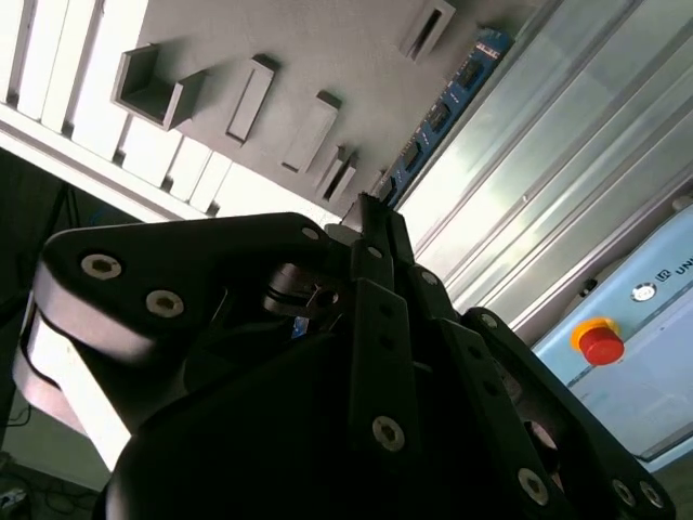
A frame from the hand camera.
### How far is pixel [178, 40] from me, looking through this camera? Reply in plain English.
Somewhere near 10.8 in.

### From the camera's viewpoint, is pixel [674, 413] closer in than pixel [133, 343]? Yes or no?
No

### Pixel [649, 403] closer than 11 in to the lens? Yes or no?
No

### Can you tell how far pixel [81, 397] is from the camera? Reply in plain English.
2.9 in from the camera.

